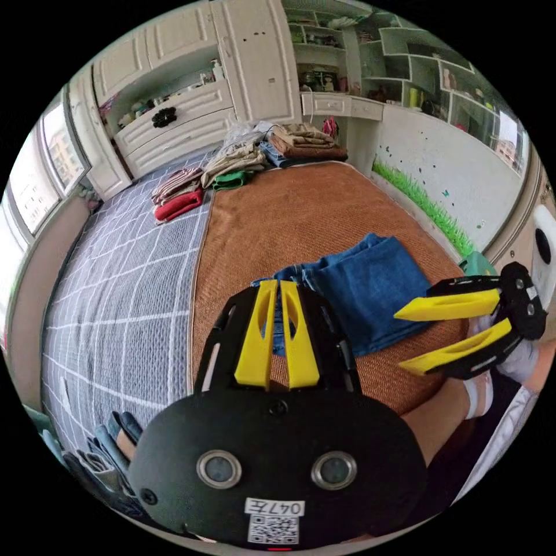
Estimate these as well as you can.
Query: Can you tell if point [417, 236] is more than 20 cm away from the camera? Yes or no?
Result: Yes
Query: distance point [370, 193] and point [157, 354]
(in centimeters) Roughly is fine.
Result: Approx. 90 cm
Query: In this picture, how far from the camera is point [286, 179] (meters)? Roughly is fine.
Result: Approx. 0.66 m
